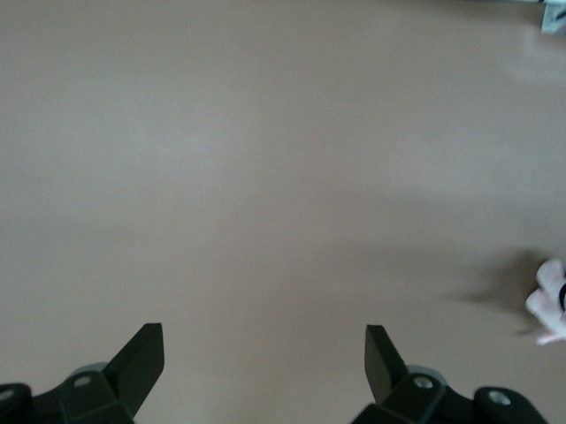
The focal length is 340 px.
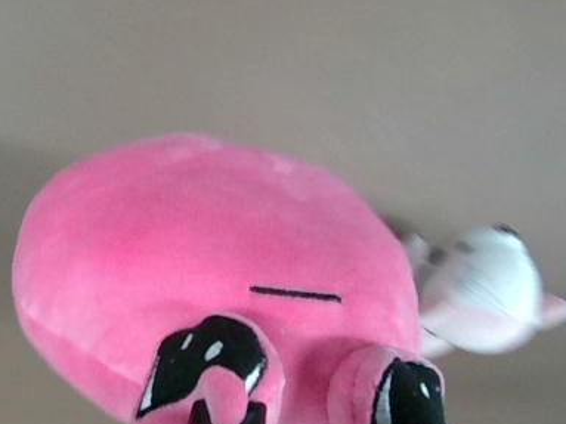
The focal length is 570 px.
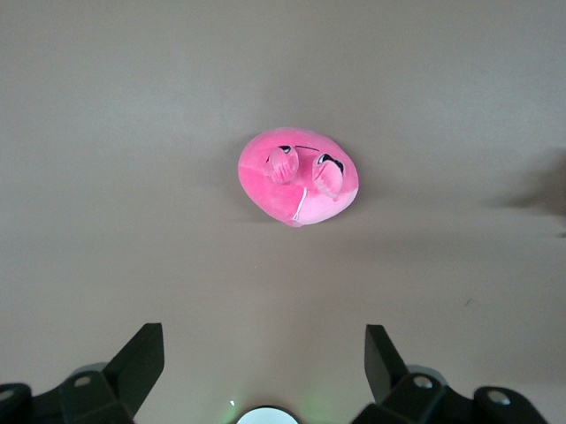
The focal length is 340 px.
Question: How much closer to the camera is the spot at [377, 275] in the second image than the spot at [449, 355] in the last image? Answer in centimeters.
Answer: 46.6 centimetres

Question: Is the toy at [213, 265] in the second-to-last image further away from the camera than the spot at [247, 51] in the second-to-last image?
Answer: No

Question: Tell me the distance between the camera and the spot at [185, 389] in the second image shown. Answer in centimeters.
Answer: ~15.6 centimetres

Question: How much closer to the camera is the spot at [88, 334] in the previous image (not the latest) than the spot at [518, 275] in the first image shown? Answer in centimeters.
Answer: 40.4 centimetres

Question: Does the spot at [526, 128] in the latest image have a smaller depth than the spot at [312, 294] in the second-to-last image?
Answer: No

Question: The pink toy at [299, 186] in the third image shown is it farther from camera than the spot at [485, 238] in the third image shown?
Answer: No

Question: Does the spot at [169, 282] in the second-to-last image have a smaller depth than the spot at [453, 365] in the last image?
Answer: Yes

